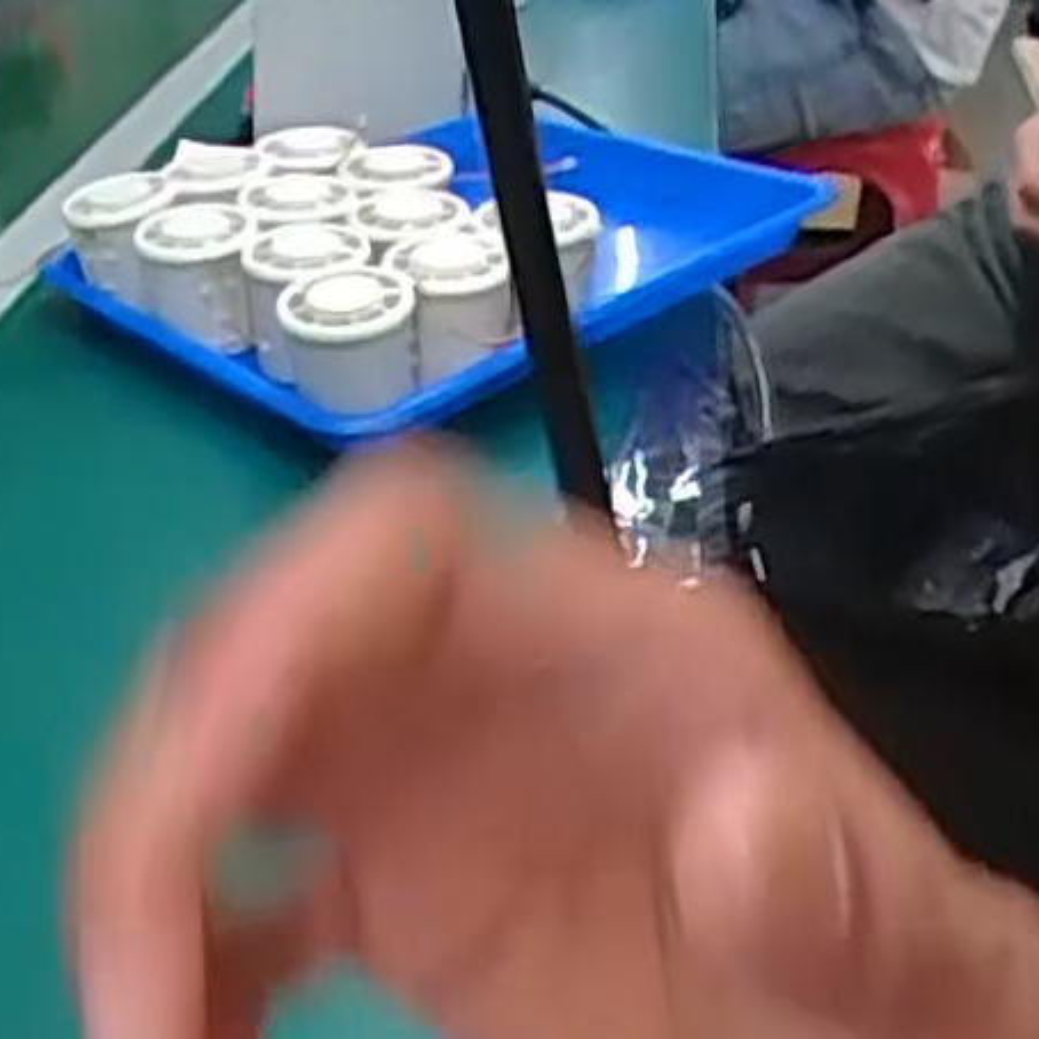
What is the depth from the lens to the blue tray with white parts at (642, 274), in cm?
78.5
